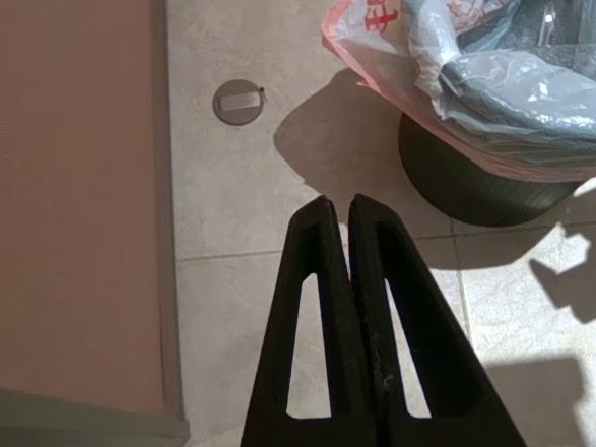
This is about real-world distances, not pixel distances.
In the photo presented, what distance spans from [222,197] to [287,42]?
22.1 centimetres

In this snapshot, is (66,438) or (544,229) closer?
(66,438)

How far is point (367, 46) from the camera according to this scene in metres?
0.51

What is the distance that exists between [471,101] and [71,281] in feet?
0.92

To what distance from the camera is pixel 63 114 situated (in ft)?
1.30

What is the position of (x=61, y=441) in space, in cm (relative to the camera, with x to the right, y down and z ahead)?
(-12.4, 11.4, 33.8)

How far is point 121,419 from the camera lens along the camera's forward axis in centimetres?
41.6

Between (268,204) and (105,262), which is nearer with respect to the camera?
(105,262)

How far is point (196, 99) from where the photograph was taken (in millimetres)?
784

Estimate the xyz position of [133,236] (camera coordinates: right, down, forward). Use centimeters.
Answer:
(-13.6, 1.1, 54.3)

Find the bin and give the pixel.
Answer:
(481,183)

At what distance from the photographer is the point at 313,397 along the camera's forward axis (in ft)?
2.15

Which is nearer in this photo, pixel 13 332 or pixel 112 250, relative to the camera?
pixel 13 332

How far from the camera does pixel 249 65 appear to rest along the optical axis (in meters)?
0.80

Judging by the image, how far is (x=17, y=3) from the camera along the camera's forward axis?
34.0 centimetres

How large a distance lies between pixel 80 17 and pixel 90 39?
0.067ft

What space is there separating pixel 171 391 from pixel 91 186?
0.813 feet

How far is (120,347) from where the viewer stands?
46.4 cm
